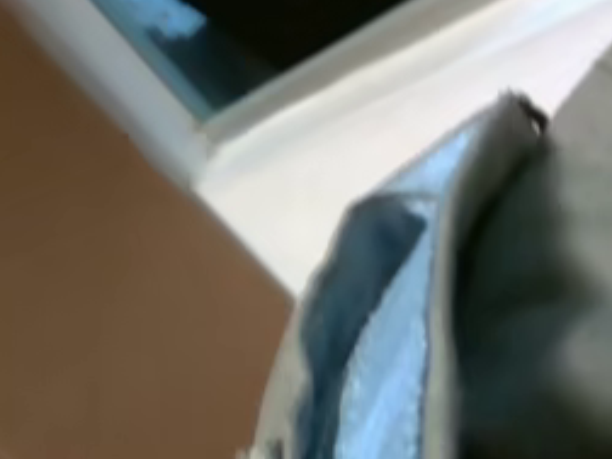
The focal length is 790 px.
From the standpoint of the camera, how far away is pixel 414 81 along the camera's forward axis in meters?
0.440

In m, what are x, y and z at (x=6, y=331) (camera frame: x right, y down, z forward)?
(-0.168, 0.057, 0.436)

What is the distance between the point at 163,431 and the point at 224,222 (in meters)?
0.149

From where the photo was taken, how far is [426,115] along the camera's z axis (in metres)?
0.449

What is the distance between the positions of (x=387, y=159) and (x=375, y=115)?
0.029m

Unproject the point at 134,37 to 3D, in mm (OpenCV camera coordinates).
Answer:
(-108, -120, 498)

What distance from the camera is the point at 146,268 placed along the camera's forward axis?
503 millimetres

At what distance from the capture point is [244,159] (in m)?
0.516

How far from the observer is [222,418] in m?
0.515

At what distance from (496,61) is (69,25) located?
0.847ft

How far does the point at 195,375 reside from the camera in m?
0.511

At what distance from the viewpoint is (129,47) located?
1.642 ft

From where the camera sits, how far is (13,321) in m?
0.441

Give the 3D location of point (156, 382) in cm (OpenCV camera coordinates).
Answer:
(-9.4, 9.6, 49.1)

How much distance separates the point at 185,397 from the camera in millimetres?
502

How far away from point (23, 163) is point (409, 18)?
0.775 feet
